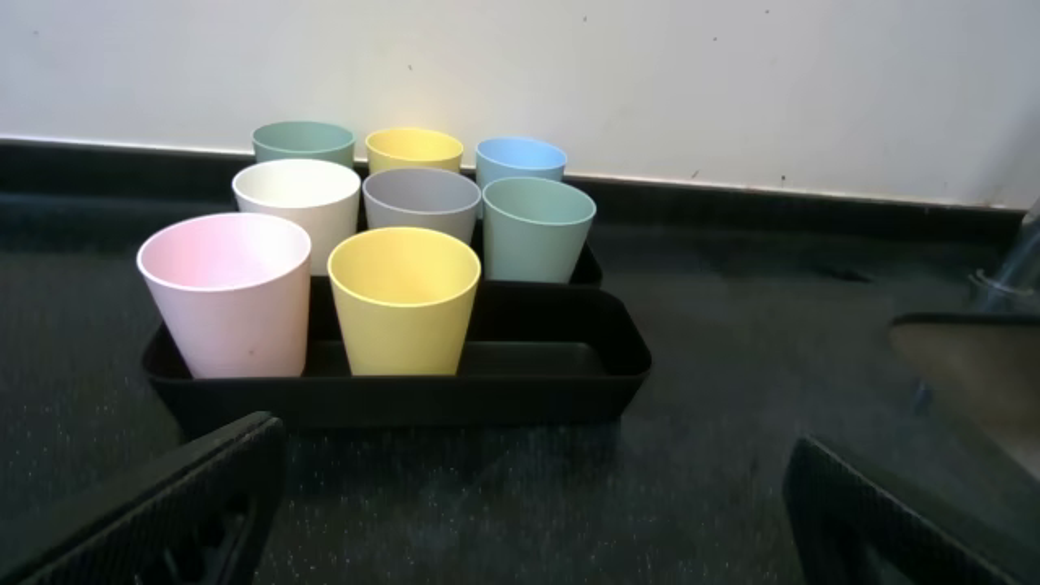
If an outpainting tool extended the scene outward past the pink cup @ (225, 262), away from the teal cup @ (517, 244), which border would grow, right or left?
Left.
To set a block down between the teal cup @ (517, 244) and the pink cup @ (225, 262) in the image, which side of the pink cup @ (225, 262) should it go on, right or left?
Right.
